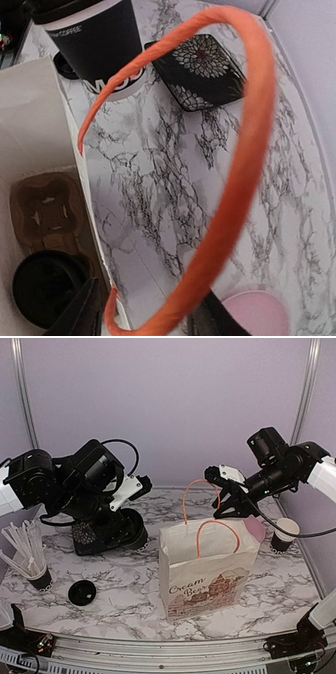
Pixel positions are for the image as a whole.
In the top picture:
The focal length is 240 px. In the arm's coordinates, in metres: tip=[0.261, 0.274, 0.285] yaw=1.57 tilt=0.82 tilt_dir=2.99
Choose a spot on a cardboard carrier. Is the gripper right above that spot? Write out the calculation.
Cardboard carrier: pixel (49, 206)
Going straight down, the gripper lands at: (113, 262)
Offset right in the picture ≈ -0.104 m
Offset up in the picture ≈ 0.082 m
Picture right, in the arm's axes = (cos(yaw), sin(yaw)) = (cos(1.57), sin(1.57)) = (0.001, 1.000)
Picture up, in the arm's axes = (-sin(yaw), cos(yaw)) = (-1.000, 0.001)
Move = offset right × picture right + offset up × picture up = -0.104 × (0.001, 1.000) + 0.082 × (-1.000, 0.001) = (-0.082, -0.104) m
Target = tip + move = (0.261, 0.274) + (-0.082, -0.104) = (0.179, 0.170) m
Distance to move = √((-0.082)² + (-0.104)²) = 0.132 m
Lined up (within 0.02 m)? 0.132 ≥ 0.02, so no
